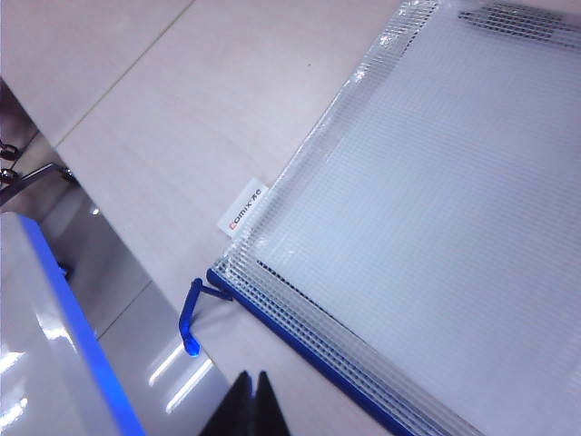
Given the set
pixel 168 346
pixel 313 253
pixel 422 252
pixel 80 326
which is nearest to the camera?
pixel 422 252

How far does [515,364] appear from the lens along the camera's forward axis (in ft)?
0.60

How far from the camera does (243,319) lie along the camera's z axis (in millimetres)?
246

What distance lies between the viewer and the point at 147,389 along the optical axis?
1.17 meters

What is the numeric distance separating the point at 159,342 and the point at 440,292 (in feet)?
3.81

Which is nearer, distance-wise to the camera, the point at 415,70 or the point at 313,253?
the point at 313,253

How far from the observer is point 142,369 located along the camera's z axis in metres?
1.20

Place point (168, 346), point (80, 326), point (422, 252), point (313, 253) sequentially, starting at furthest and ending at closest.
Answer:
point (168, 346) → point (80, 326) → point (313, 253) → point (422, 252)

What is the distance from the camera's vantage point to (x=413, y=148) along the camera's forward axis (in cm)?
24.3

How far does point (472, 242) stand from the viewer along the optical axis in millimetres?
210

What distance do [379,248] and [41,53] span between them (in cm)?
46.7

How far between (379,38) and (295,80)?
65mm

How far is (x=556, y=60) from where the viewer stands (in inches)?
9.12

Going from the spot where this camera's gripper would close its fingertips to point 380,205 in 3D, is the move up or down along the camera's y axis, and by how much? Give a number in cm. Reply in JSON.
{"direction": "up", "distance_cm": 4.3}

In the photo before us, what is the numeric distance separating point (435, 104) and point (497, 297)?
118 millimetres

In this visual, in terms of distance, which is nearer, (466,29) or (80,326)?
(466,29)

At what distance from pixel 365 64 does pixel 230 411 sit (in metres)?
0.26

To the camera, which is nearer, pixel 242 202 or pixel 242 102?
pixel 242 202

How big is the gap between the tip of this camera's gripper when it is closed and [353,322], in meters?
0.13

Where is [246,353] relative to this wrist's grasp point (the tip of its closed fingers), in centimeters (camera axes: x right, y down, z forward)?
(-1.9, 4.1, 14.1)

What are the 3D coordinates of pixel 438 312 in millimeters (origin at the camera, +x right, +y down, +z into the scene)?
(71, 47, 205)

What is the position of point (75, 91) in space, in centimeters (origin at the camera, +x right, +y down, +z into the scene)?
(-21.9, -12.5, 41.4)

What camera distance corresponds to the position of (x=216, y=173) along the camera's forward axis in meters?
0.30

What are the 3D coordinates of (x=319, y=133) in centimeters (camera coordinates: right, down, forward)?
(1.6, -5.6, 27.5)

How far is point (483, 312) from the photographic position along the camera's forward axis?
197mm

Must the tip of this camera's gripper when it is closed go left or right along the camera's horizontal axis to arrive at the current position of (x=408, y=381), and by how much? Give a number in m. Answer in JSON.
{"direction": "right", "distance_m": 0.063}

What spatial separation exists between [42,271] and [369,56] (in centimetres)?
30.8
